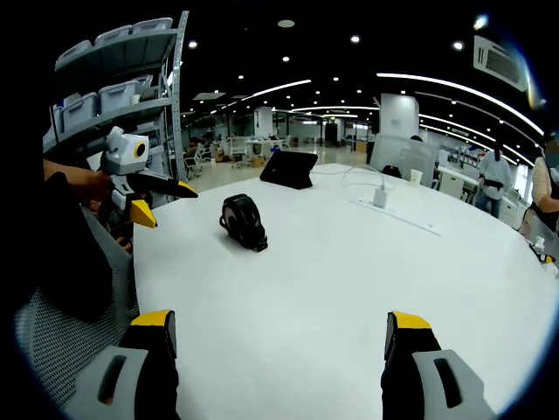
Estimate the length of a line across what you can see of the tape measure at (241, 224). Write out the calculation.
True size ≈ 10.1 cm
Edge pixels: (232, 196), (249, 249)
Apparent size = √((249 − 232)² + (249 − 196)²) = 56 px
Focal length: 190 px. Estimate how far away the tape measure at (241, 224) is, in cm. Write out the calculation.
Depth = focal length × true size ÷ apparent size = 190 × 10.1 ÷ 56 = 34.3 cm
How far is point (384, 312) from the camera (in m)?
0.19
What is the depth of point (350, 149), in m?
4.99
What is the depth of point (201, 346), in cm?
15.9
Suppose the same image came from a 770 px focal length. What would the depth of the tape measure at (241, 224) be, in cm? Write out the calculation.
Depth = focal length × true size ÷ apparent size = 770 × 10.1 ÷ 56 = 138.9 cm
